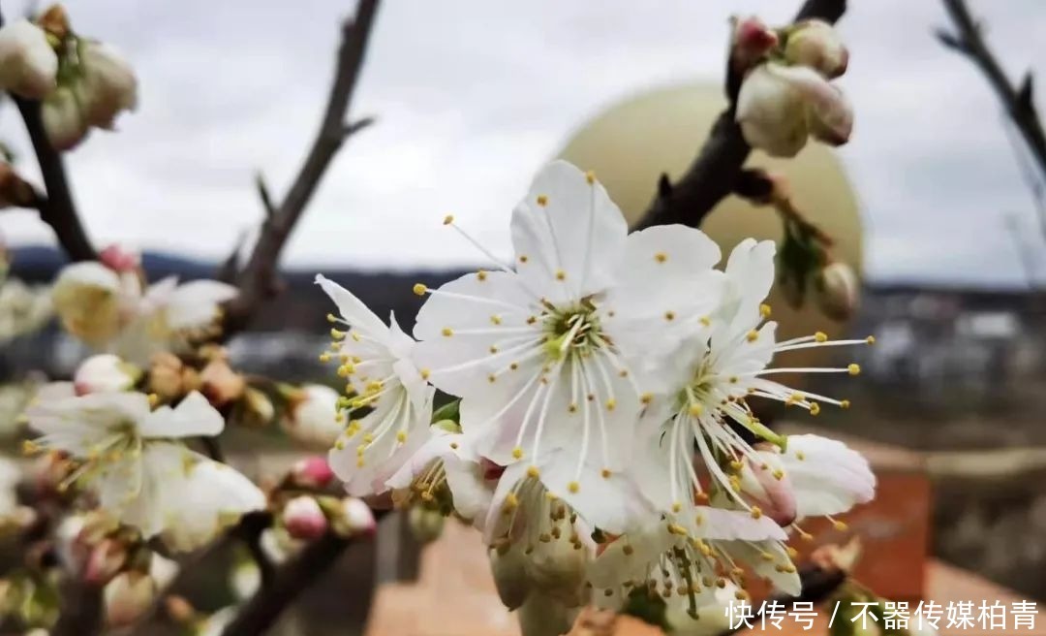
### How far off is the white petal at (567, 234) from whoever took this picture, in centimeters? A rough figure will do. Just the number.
11

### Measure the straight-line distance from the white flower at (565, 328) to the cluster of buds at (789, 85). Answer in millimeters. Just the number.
30

